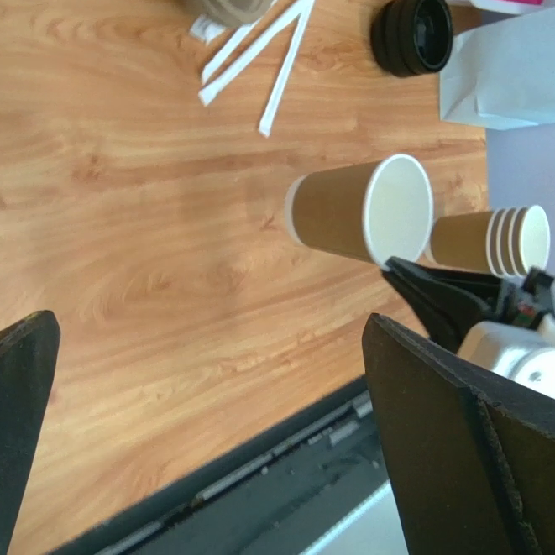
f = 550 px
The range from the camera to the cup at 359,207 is 38.3 cm.
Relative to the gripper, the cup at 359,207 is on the right.
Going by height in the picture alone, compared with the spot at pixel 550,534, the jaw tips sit higher.
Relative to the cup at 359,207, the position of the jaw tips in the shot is lower.
